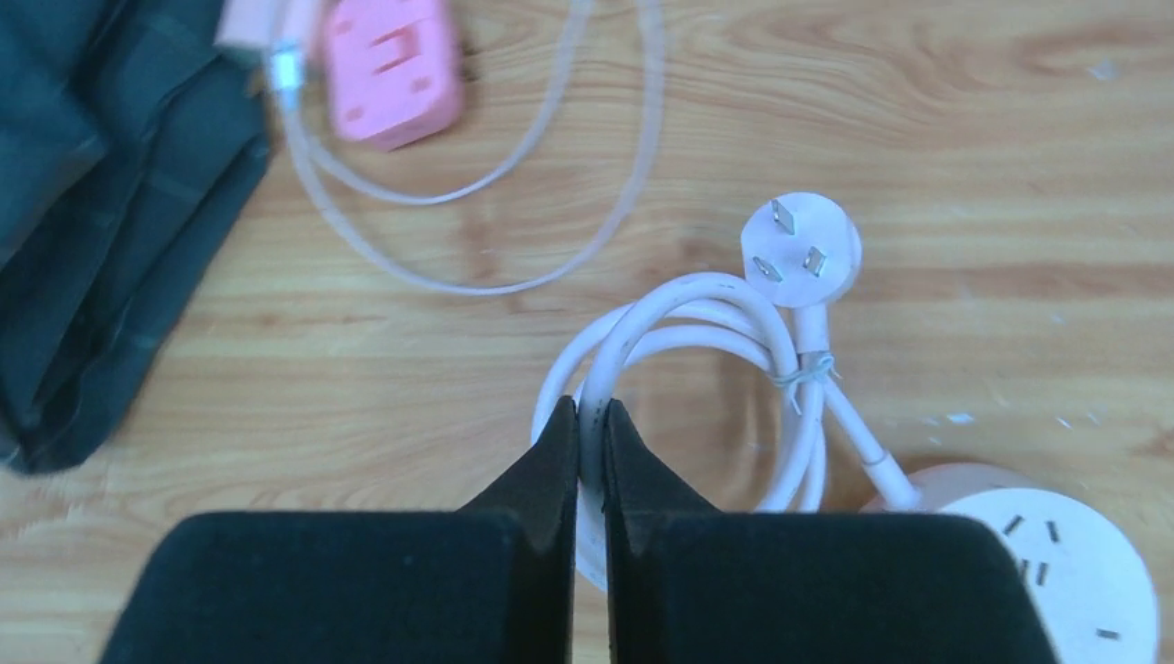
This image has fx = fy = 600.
Prompt: Moving from the pink cube charger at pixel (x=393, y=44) to the white plug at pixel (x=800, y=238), does the horizontal pixel coordinate increase?
[A] yes [B] no
Response: [A] yes

Prompt: For someone facing the camera, would it be right to tell them the white plug is on their left compared to the pink cube charger?
[A] no [B] yes
Response: [B] yes

